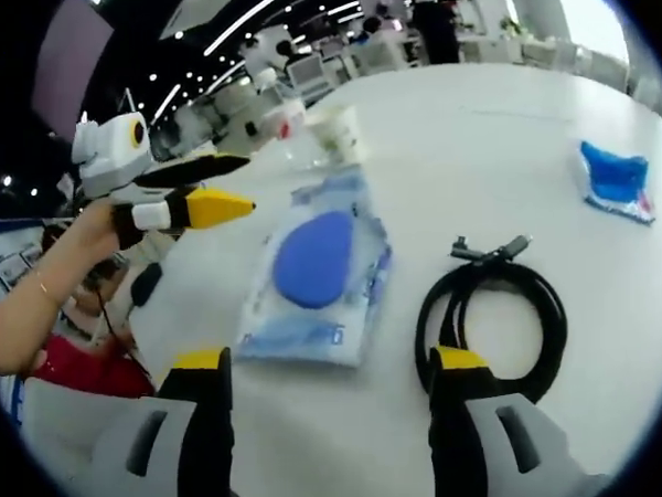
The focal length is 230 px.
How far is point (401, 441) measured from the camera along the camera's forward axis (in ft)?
0.323

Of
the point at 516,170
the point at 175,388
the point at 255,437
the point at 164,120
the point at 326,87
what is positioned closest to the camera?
the point at 175,388

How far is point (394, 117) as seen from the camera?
38.3cm

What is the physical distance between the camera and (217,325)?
220 millimetres

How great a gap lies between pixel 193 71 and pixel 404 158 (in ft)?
18.194

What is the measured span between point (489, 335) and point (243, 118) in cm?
523.1

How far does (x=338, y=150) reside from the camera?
28.9cm

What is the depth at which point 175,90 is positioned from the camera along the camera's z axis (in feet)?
10.904

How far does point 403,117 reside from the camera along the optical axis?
1.205 ft

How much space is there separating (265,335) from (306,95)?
2863 mm

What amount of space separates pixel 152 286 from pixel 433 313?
0.454 metres

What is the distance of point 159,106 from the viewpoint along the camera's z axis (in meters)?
3.342

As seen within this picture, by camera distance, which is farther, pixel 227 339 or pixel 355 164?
pixel 355 164

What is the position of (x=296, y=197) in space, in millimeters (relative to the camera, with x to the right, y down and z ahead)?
(-44, -65, 287)

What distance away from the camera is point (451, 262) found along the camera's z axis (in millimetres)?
163

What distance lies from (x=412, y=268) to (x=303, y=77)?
281.9 cm

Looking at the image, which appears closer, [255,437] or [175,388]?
[175,388]

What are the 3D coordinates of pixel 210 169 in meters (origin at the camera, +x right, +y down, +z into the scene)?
(-0.131, -0.086, 0.219)

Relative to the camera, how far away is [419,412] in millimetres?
107

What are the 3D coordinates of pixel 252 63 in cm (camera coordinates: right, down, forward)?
(-116.1, -274.8, 252.3)

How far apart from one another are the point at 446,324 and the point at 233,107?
5.339 m

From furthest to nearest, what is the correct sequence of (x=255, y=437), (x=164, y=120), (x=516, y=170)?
(x=164, y=120) → (x=516, y=170) → (x=255, y=437)

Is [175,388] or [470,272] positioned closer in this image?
[175,388]
